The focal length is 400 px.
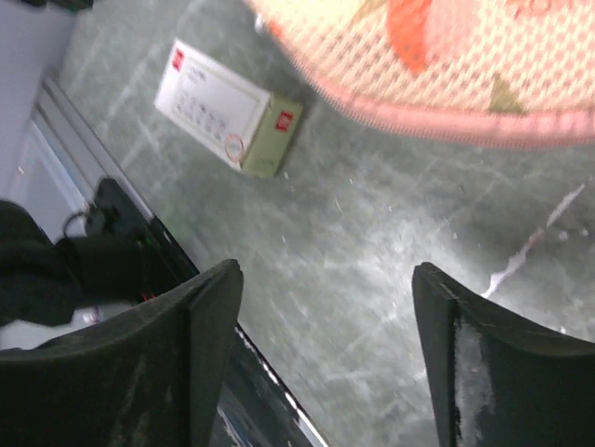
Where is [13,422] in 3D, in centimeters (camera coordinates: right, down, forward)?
(-3.6, 2.5, 5.5)

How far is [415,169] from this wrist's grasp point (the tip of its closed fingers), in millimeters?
106

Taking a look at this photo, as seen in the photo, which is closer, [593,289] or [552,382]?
[552,382]

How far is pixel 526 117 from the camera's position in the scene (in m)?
0.094

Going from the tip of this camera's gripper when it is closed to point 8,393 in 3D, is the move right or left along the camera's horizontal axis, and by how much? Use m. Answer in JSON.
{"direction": "left", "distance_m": 0.045}

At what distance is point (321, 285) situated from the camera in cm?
26.7

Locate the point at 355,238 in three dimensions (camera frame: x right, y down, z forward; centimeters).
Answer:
(3.7, 1.0, 25.0)

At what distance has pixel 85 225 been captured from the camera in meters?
0.446

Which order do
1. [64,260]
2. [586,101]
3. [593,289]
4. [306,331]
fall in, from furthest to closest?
1. [64,260]
2. [306,331]
3. [593,289]
4. [586,101]

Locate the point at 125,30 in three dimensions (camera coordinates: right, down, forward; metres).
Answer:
(-0.167, -0.189, 0.411)

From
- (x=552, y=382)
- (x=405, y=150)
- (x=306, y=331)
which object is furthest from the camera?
(x=306, y=331)

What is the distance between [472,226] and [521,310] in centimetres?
4.8

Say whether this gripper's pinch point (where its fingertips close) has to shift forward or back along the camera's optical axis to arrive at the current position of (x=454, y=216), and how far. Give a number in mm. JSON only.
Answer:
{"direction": "forward", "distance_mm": 61}

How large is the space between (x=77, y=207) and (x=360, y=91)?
0.447m

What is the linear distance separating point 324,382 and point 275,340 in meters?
0.048

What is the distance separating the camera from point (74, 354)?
6.8 centimetres

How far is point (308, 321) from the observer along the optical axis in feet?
0.902

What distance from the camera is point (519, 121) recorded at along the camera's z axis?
0.095 meters

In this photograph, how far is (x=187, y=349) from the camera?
0.332ft

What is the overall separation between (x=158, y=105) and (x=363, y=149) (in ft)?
0.552

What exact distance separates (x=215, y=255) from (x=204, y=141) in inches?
3.77

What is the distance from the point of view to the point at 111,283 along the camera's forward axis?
1.116 feet

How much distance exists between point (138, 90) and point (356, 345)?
0.311m

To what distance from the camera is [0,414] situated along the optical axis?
0.053 metres

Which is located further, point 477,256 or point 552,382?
point 477,256

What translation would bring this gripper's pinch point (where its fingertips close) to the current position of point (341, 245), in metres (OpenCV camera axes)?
(0.018, -0.004, 0.108)

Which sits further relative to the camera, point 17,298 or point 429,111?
point 17,298
